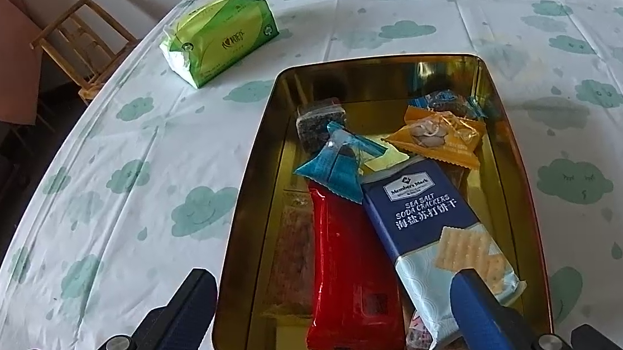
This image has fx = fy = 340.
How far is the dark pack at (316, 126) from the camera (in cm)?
24.4
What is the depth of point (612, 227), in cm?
19.3
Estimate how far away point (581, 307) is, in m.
0.17
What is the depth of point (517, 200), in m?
0.20
